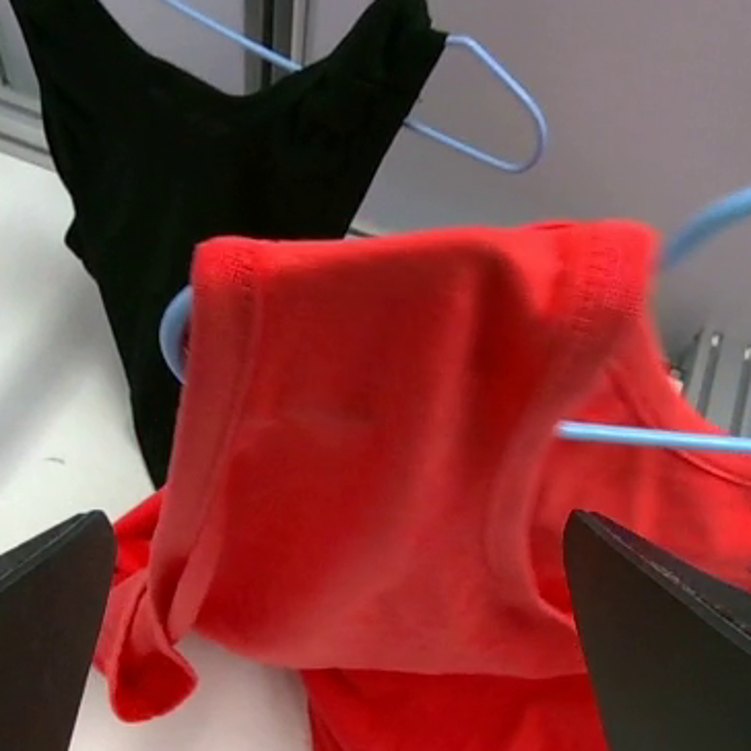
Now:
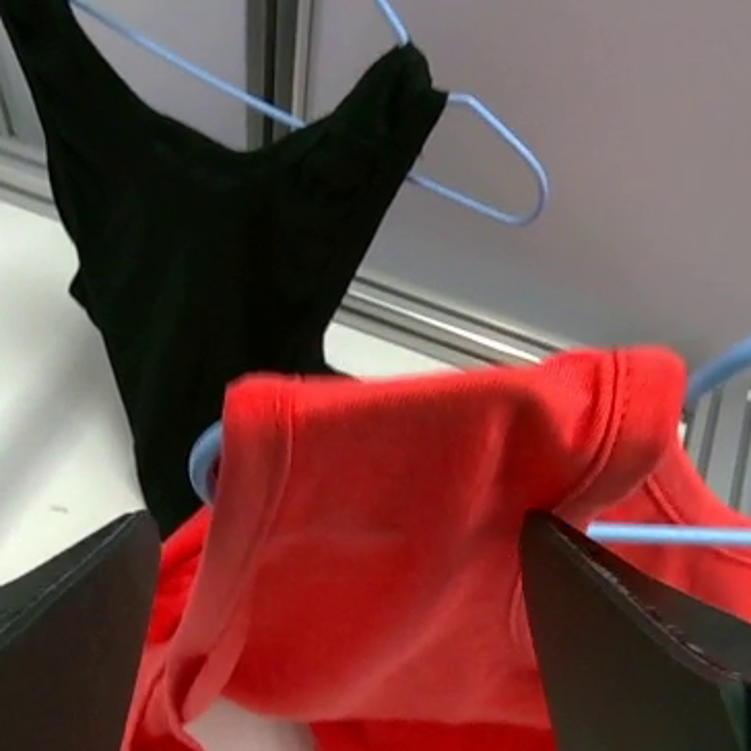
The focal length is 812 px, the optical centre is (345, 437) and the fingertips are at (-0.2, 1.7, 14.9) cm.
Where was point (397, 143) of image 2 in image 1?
[394, 86]
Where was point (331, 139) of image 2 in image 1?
[328, 81]
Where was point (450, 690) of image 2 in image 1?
[430, 624]
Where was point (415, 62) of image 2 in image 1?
[414, 2]
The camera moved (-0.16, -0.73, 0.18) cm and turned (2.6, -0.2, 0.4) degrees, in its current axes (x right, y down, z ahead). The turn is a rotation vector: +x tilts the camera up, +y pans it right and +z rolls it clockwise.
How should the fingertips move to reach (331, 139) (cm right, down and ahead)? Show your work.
Same point in image 1: (328, 81)
Lens distortion: small
With the camera's turn undone = (328, 81) rotated by (-2.6, 0.2, -0.4) degrees = (329, 124)
Parallax in y = 124 − 139 = -15 px
Pixels from centre = 124 − 437 = -313 px
Depth = (focal length × move down − pixels from centre × move ahead) / parallax = (812 × (-0.73) − (-313) × 0.18) / (-15) = (-592.76 − (-56.34)) / (-15) = -536.42 / (-15) = 35.8 cm
Right of the camera = (x − centre x) × depth / focal length = (331 − 345) × 35.8 / 812 = -0.6 cm
Down from the camera = (y − centre y) × depth / focal length = (139 − 437) × 35.8 / 812 = -13.1 cm
From the fingertips = (right, down, depth) − fingertips = (-0.6, -13.1, 35.8) − (-0.2, 1.7, 14.9) = (-0.4, -14.8, 20.9) cm
Would closing now pinch that exact spot? no
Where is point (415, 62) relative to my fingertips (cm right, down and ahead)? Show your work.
Same point in image 1: (414, 2)
Lens distortion: small, but the parallax is too slight for a reliable depth
Estimated depth ≈ 31.9 cm
Right of the camera = (x − centre x) × depth / focal length = (415 − 345) × 31.9 / 812 = 2.8 cm
Down from the camera = (y − centre y) × depth / focal length = (62 − 437) × 31.9 / 812 = -14.7 cm
From the fingertips = (right, down, depth) − fingertips = (2.8, -14.7, 31.9) − (-0.2, 1.7, 14.9) = (3.0, -16.4, 17.0) cm
Would closing now pinch that exact spot? no
